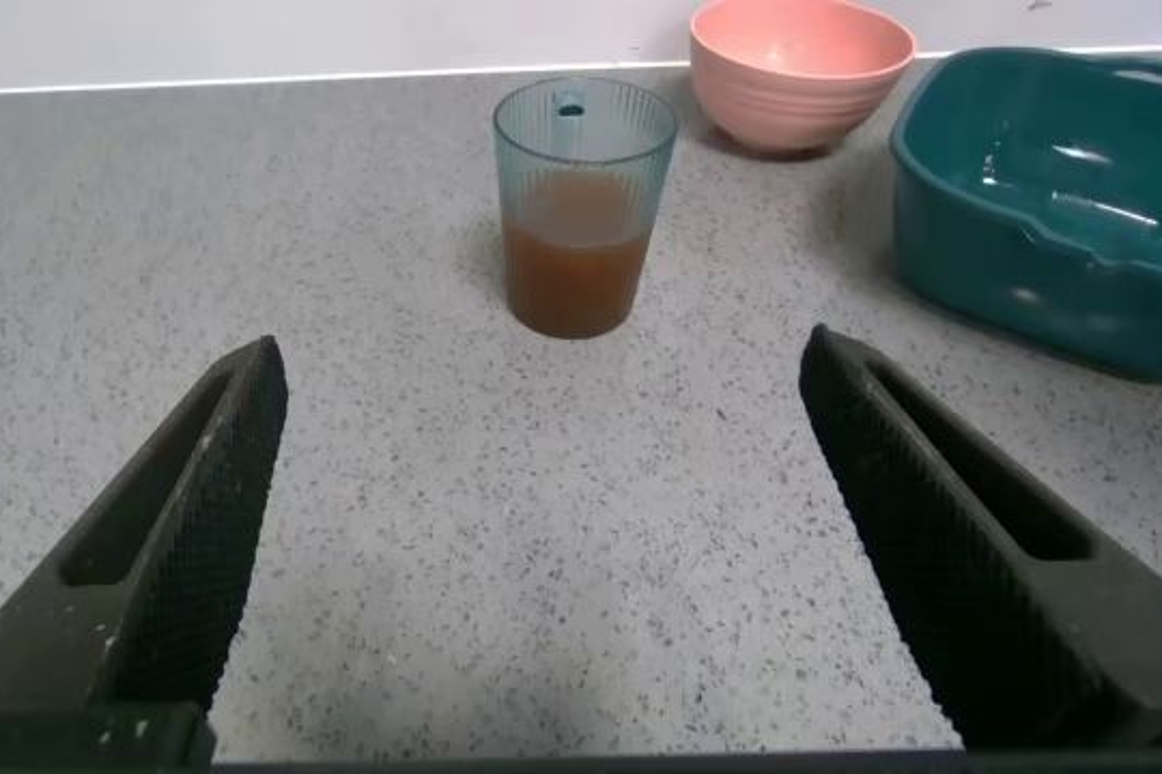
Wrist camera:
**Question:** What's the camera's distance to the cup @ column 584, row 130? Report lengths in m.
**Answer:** 0.360m

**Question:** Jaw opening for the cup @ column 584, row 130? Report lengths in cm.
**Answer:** 7.3cm

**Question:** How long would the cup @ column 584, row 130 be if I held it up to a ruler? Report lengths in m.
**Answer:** 0.131m

